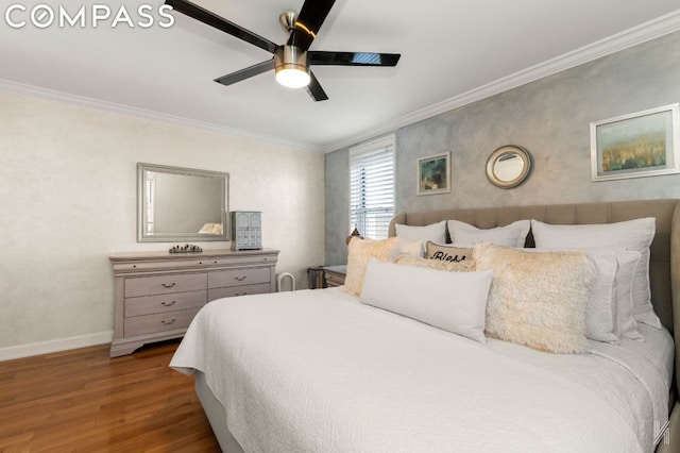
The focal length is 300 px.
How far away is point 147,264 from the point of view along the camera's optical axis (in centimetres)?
291

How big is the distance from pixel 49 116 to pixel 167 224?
1.42 meters

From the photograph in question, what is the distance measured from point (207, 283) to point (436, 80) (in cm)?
300

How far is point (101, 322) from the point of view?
310cm

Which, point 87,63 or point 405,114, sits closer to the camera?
point 87,63

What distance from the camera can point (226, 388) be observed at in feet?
4.41

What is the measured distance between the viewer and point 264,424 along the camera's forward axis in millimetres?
1003

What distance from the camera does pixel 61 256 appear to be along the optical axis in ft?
9.53

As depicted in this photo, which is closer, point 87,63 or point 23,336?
point 87,63

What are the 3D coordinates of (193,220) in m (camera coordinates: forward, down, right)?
(3.63, -0.07, -1.77)

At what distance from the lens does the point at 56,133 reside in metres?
2.88

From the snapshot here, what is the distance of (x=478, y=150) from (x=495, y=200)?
484 mm

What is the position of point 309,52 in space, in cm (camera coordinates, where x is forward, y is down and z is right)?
(173, -100, -17)

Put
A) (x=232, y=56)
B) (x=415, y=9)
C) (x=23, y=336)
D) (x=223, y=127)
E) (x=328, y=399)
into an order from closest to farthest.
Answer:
(x=328, y=399)
(x=415, y=9)
(x=232, y=56)
(x=23, y=336)
(x=223, y=127)

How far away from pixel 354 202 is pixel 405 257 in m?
2.24

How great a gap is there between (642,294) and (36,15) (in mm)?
3727

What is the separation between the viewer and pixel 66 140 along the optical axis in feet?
9.59

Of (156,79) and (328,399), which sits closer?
(328,399)

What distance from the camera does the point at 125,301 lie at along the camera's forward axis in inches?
111

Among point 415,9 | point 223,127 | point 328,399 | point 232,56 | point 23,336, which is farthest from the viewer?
point 223,127

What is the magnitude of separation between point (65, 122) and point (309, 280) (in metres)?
3.29

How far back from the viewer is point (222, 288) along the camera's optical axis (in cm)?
334

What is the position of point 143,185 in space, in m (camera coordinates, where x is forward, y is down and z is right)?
(3.30, -0.45, -2.16)
